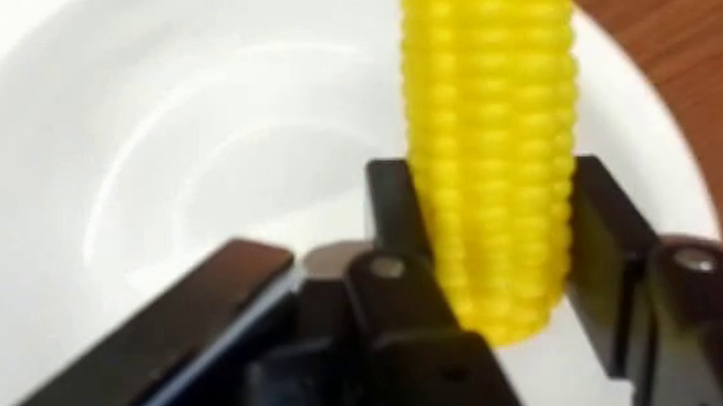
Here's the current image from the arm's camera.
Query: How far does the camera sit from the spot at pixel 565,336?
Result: The spot at pixel 565,336 is at a depth of 28.3 centimeters.
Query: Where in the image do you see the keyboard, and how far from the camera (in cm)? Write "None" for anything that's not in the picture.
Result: None
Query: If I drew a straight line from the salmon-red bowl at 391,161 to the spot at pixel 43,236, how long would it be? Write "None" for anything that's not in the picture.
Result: None
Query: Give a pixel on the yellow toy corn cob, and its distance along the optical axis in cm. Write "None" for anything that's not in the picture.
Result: 488,24, 14.7 centimeters
